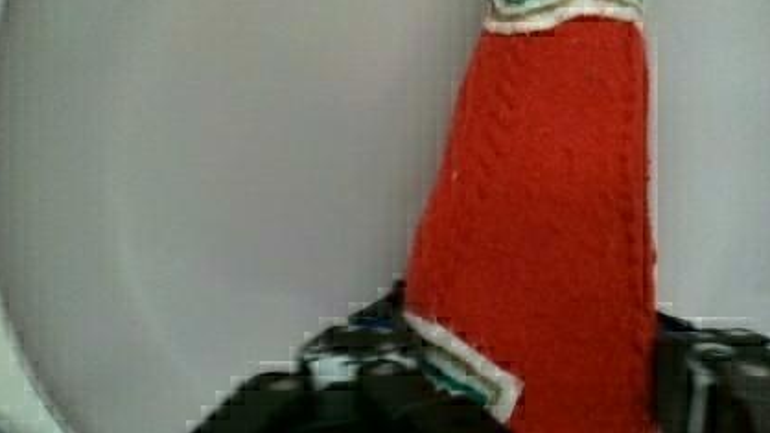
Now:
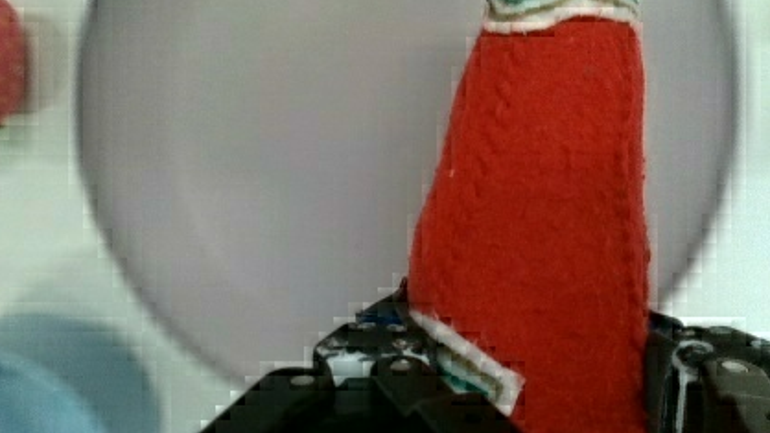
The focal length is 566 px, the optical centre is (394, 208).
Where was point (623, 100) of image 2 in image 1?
moved
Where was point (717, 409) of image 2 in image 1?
on the gripper
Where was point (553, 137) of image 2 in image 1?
moved
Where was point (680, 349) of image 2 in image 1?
on the gripper
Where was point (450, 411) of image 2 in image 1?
on the gripper
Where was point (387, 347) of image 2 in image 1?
on the gripper
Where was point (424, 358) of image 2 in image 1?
on the gripper
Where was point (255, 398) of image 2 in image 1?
on the gripper
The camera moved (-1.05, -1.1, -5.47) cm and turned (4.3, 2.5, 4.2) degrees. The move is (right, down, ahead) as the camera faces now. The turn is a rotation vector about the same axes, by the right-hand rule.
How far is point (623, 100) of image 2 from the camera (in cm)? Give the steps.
Same point in image 1: it moved, so can't triangulate
Estimated depth ≈ 14.2 cm
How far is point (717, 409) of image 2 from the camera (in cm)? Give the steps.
Same point in image 1: it moves with the camera, so can't triangulate
Estimated depth ≈ 11.1 cm
